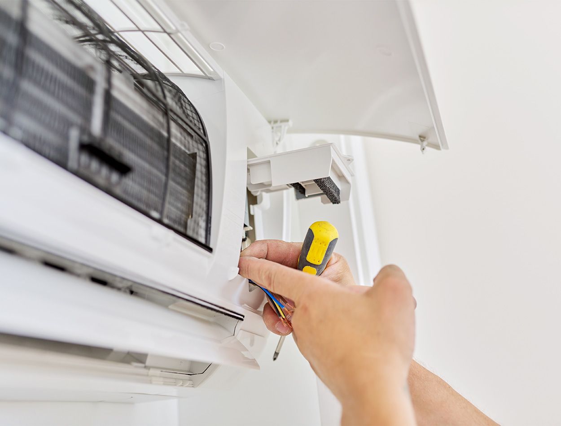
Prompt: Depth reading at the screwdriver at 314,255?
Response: 796 millimeters from the camera.

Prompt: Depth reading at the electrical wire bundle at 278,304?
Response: 800 millimeters from the camera.

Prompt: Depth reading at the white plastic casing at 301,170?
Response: 829 millimeters from the camera.

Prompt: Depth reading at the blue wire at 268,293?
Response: 796 millimeters from the camera.

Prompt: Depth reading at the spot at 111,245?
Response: 610 millimeters from the camera.

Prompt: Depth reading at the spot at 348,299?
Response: 645 millimeters from the camera.

